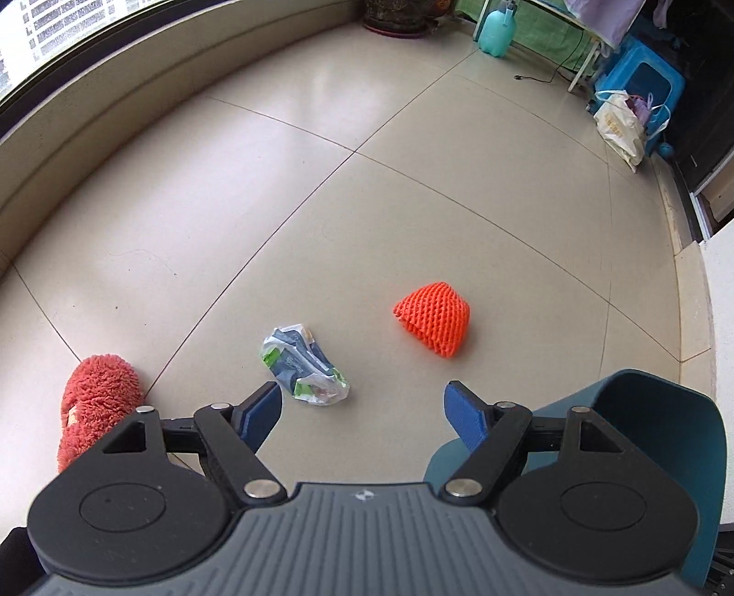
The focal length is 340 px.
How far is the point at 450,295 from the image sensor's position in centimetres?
46.1

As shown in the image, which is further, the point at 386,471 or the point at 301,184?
the point at 301,184

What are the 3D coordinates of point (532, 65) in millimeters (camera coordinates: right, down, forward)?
(720, -1020, 1085)

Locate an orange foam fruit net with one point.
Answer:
(434, 321)

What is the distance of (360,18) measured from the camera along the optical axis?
101.7 cm

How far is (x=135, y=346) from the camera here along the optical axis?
1.325 feet

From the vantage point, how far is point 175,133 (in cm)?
59.6

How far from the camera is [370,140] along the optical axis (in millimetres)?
646

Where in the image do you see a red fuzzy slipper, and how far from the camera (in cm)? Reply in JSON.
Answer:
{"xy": [96, 394], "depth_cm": 29.0}

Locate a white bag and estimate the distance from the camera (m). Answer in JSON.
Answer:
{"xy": [619, 123], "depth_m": 0.800}

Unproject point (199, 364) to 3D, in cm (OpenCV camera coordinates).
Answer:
(-22.1, 8.3, 41.1)

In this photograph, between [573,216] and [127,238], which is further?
[573,216]

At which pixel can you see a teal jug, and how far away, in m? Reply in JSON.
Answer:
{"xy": [496, 32], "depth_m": 0.961}

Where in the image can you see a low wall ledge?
(92, 114)

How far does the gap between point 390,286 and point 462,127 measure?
1.629 ft

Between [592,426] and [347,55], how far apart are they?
1.095 m

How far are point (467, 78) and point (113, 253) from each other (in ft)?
3.454

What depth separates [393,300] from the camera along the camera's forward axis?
1.618 feet

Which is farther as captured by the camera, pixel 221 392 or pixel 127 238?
pixel 127 238

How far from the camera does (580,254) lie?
1.975 feet

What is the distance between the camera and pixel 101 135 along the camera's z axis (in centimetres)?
50.0

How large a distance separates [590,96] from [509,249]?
108.2 cm

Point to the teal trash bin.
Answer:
(664, 435)
